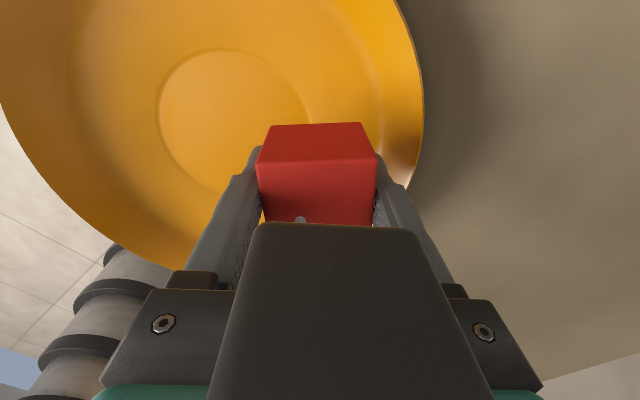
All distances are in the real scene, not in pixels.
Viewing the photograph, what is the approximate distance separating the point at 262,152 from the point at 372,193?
0.052 metres

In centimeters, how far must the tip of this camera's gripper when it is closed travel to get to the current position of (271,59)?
7.6

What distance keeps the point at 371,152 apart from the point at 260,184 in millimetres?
50

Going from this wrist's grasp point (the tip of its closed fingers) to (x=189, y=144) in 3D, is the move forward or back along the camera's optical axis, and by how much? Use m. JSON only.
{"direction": "forward", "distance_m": 0.044}

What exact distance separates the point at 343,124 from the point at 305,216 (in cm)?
5.7

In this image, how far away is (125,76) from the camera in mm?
180

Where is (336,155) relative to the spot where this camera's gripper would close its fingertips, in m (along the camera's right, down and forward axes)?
(0.009, 0.005, -0.051)

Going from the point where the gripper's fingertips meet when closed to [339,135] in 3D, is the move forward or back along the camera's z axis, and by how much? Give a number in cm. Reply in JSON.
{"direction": "back", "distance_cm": 3.2}

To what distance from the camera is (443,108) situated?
20.6 cm

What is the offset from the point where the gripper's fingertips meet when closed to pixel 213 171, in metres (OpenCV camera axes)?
(-0.086, 0.000, 0.058)

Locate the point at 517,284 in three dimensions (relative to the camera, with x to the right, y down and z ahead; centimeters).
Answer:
(23.4, 10.0, 32.2)

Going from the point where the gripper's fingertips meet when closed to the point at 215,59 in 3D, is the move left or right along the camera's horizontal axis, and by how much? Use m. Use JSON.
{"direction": "left", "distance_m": 0.067}

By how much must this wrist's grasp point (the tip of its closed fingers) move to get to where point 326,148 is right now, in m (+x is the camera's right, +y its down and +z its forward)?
(0.005, 0.000, -0.045)

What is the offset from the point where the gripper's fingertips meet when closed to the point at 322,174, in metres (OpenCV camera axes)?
(0.003, 0.013, -0.052)

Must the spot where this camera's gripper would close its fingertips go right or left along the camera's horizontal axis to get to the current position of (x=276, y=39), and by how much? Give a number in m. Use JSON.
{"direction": "left", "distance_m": 0.026}

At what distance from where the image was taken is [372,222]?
13.3 cm

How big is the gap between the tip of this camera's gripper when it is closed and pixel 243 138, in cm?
7.5

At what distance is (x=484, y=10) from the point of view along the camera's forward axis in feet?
0.567

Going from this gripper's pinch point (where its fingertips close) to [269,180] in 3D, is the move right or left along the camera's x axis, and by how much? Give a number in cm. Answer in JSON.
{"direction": "left", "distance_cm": 2.0}

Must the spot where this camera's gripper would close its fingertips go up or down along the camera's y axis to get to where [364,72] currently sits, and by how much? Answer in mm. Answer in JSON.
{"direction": "up", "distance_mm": 59}
